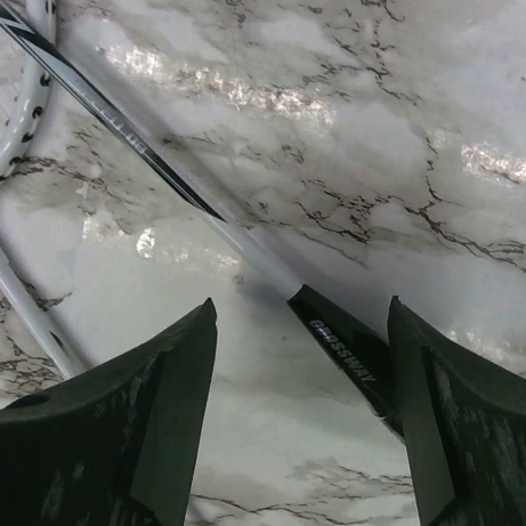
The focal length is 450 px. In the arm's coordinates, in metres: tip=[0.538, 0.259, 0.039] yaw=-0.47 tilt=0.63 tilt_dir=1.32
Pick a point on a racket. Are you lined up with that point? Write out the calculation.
Racket: pixel (0, 87)
Where the gripper would land, going straight down: (302, 309)
Error right in the picture ≈ -0.107 m
Error up in the picture ≈ 0.076 m
Picture right, in the arm's axes = (cos(yaw), sin(yaw)) = (cos(-0.47), sin(-0.47)) = (0.892, -0.453)
Picture up, in the arm's axes = (-sin(yaw), cos(yaw)) = (0.453, 0.892)
Move = error right × picture right + error up × picture up = -0.107 × (0.892, -0.453) + 0.076 × (0.453, 0.892) = (-0.061, 0.116) m
Goal = tip + move = (0.538, 0.259) + (-0.061, 0.116) = (0.477, 0.375) m
Length of the move = √((-0.061)² + 0.116²) = 0.131 m
Lined up (within 0.02 m)? 0.131 ≥ 0.02, so no
